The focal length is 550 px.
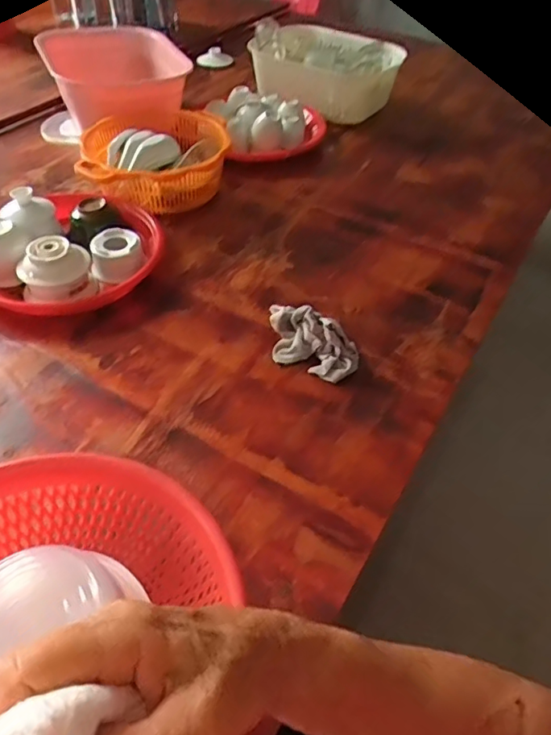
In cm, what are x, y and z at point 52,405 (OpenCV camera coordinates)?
(-22.9, 3.9, 57.1)

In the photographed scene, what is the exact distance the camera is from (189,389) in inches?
23.26

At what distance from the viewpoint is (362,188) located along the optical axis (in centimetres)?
89.2

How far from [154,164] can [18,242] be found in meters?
0.258

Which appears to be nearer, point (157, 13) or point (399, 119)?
point (399, 119)

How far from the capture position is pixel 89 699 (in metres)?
0.176

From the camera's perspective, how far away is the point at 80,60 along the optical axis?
1025mm

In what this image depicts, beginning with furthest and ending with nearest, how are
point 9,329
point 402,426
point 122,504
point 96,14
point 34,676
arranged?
point 96,14
point 9,329
point 402,426
point 122,504
point 34,676

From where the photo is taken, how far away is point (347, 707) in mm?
261

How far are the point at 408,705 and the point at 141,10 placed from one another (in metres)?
1.461

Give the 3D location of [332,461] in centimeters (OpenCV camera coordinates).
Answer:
(5.5, 9.1, 53.6)

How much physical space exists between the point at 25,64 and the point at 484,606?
1.356 meters

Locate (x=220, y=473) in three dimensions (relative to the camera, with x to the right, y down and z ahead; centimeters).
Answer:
(-5.2, 10.1, 52.6)

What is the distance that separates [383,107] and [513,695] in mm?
1056

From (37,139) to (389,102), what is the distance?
0.660 m

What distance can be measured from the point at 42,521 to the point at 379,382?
0.351 m

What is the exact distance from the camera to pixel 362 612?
48.9cm

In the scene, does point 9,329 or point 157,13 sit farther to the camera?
point 157,13

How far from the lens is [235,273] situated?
727mm

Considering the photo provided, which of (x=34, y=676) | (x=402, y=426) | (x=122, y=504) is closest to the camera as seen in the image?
(x=34, y=676)

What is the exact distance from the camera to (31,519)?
0.432 meters

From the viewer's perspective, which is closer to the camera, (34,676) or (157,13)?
(34,676)

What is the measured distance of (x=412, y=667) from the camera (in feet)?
0.923
